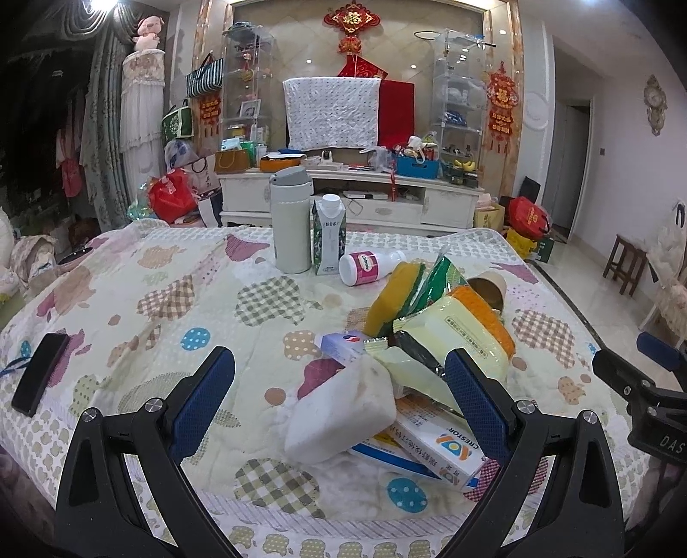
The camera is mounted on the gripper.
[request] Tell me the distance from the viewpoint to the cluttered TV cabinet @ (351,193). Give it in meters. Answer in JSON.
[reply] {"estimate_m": 1.841}
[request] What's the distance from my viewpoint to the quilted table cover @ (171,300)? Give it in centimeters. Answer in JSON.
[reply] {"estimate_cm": 33.1}
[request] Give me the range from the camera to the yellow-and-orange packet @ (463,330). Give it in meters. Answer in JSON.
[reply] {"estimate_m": 0.182}
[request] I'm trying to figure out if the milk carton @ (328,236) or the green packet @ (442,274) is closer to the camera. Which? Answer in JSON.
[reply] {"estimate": "green packet"}
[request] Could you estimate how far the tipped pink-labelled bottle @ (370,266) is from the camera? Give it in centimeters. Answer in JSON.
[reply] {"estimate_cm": 40.9}
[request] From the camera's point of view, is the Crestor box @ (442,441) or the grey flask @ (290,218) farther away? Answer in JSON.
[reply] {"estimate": "grey flask"}
